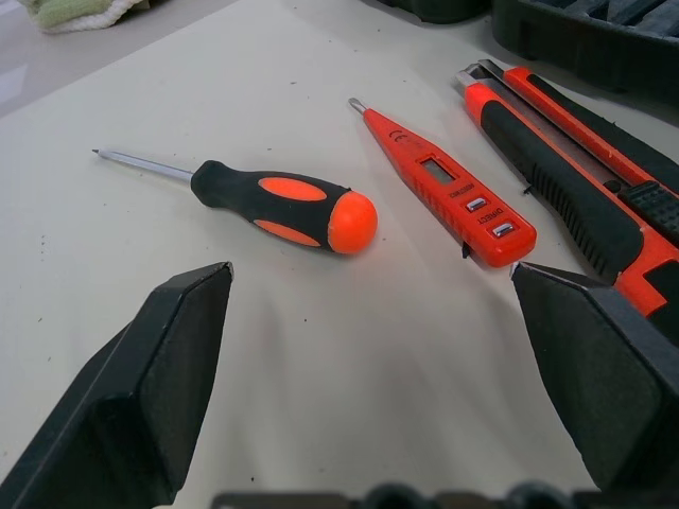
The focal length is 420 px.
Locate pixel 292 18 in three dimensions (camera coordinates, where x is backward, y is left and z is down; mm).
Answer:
(-270, 31, -156)

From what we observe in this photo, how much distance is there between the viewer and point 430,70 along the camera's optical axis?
20.4 centimetres

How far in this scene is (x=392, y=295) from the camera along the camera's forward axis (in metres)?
0.137

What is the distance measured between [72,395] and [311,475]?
0.231 ft

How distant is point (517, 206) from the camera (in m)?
0.147

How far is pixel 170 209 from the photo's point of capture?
0.611 feet

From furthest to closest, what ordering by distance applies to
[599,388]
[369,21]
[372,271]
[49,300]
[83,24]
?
[83,24]
[369,21]
[49,300]
[372,271]
[599,388]

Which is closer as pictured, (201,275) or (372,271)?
(201,275)

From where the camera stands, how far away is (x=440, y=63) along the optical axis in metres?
0.206

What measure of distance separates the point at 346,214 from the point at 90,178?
6.02 inches

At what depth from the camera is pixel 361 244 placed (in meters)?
0.143

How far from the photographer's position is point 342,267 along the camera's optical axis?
14.8 cm

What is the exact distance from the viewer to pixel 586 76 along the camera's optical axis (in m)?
0.166

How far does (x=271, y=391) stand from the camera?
0.126m

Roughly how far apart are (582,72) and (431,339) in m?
0.128

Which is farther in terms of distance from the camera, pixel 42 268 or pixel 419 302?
pixel 42 268

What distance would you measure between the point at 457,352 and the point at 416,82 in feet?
0.452

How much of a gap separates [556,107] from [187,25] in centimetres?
27.4

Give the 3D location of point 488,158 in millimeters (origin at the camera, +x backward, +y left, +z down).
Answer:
(-163, -58, -39)

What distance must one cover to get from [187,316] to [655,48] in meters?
0.171

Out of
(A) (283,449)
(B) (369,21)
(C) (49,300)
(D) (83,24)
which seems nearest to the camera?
(A) (283,449)

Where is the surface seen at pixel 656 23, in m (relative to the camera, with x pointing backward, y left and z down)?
(-0.152, -0.116, -0.086)

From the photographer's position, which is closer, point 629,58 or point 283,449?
point 283,449
